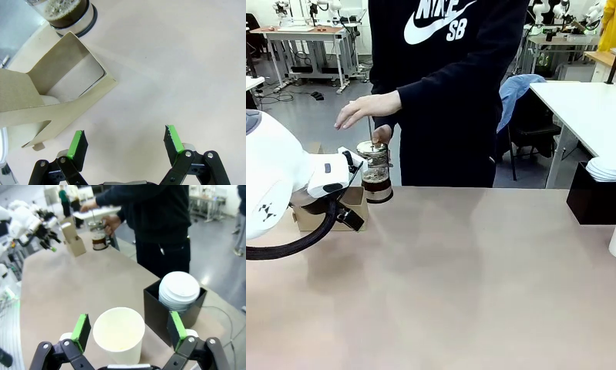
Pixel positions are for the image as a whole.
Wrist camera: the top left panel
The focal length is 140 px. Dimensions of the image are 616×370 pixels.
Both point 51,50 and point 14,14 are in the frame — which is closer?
point 51,50

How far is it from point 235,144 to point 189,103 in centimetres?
14.0

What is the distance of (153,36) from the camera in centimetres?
24.2

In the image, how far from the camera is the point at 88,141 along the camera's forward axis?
9.60 inches

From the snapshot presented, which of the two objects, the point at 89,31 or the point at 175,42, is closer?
the point at 175,42

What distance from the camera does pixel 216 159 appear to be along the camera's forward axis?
0.250 ft

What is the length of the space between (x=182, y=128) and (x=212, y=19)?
0.785 feet

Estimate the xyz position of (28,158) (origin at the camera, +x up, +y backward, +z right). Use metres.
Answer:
(-0.157, -0.262, -0.233)

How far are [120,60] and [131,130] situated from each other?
4.95 inches

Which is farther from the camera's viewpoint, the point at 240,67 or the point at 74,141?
the point at 240,67

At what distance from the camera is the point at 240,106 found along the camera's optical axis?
20.6 centimetres

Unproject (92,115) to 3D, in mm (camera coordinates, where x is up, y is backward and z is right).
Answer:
(-38, -247, -55)

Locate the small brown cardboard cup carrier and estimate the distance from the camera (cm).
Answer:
(65,58), 21.1 cm

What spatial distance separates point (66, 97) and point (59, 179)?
190mm

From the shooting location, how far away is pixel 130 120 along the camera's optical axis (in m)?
0.24

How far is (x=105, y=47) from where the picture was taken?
254mm

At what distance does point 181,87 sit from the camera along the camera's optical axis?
22.8 cm

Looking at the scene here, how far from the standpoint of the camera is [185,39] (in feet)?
0.77
